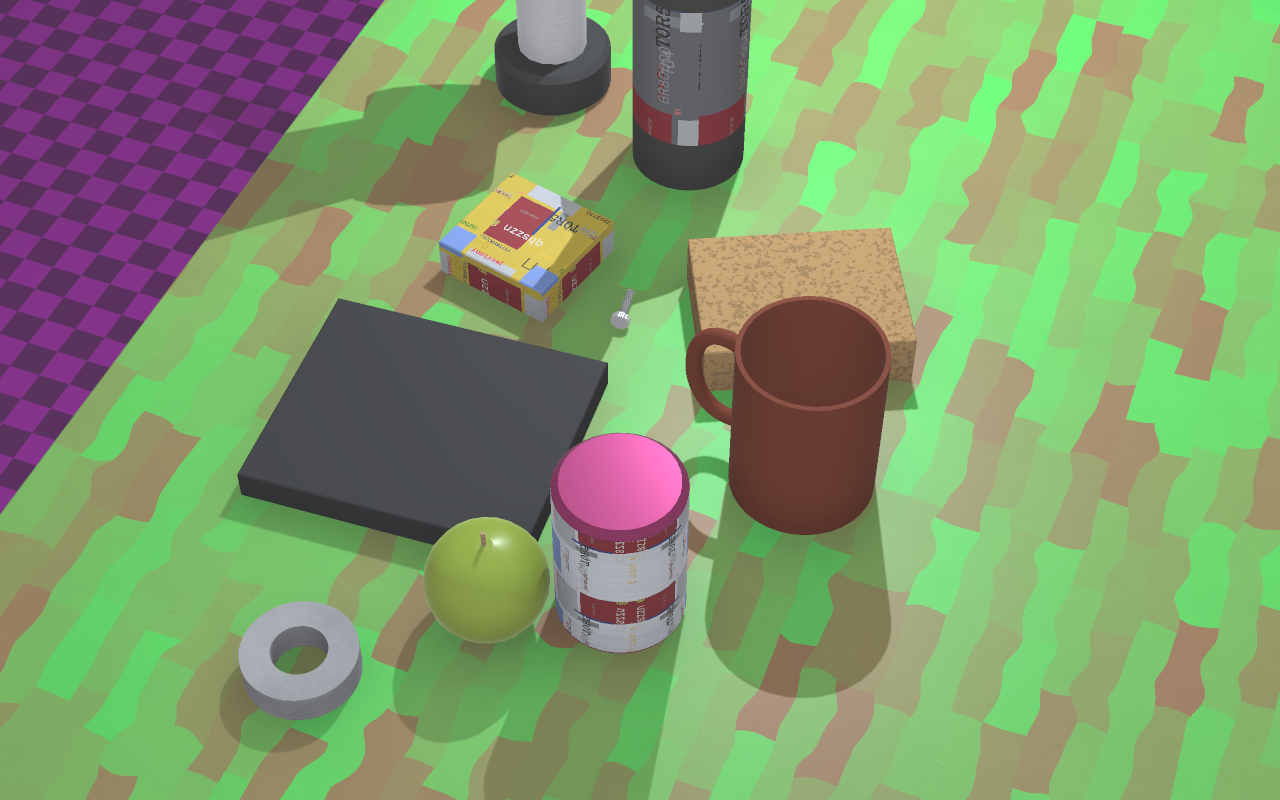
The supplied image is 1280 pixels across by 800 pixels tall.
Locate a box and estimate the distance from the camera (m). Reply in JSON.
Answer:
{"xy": [526, 246], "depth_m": 1.361}

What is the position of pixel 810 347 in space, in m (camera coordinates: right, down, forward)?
(0.100, -0.031, 1.246)

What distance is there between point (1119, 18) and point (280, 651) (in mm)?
786

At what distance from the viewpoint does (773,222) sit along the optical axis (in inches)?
55.76

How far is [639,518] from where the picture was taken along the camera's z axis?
111.2 centimetres

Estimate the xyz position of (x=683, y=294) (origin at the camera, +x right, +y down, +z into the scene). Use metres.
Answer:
(0.028, -0.068, 1.372)

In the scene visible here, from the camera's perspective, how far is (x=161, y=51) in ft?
8.66

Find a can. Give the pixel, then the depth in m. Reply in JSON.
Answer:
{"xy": [620, 541], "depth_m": 1.107}

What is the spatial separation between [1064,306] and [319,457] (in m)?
0.48

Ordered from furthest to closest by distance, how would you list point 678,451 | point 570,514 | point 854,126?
1. point 854,126
2. point 678,451
3. point 570,514

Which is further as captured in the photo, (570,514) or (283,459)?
(283,459)

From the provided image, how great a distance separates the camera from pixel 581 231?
137.0 cm

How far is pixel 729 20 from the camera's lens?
133.8cm

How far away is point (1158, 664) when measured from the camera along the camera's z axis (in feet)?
3.89

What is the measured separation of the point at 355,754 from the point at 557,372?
0.28 metres

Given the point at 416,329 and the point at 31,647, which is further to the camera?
the point at 416,329

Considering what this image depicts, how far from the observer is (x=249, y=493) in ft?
4.12

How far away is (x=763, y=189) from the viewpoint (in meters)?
1.44

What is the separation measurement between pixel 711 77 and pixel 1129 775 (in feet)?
1.68
